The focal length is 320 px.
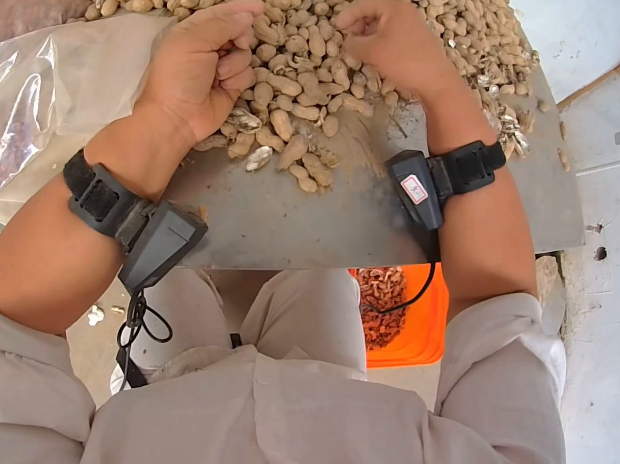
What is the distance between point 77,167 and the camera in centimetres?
16.5

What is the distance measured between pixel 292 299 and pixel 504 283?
38.6 centimetres

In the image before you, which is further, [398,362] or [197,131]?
[398,362]

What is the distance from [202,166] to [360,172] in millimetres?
142

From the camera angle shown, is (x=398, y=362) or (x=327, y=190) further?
(x=398, y=362)

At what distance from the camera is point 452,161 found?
0.791 feet

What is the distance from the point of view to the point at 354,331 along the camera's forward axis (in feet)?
1.808

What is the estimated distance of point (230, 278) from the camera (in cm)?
100.4

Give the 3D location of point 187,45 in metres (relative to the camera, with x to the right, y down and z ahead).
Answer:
(-0.075, -0.120, 0.170)

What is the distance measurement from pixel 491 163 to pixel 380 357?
35.24 inches

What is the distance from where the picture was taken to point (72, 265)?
0.169 metres

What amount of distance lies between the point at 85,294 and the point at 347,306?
0.439m

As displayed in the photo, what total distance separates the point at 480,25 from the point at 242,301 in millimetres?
917

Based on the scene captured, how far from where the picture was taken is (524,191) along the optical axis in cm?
35.1

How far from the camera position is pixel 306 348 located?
0.493 m

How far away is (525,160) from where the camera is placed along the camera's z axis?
0.363 m

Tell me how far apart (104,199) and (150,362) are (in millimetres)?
353

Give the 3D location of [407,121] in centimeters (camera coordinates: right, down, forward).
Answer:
(10.9, -11.7, 32.4)

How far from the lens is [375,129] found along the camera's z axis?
309 mm

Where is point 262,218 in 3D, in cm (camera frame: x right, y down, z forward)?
(-3.9, -1.1, 26.3)
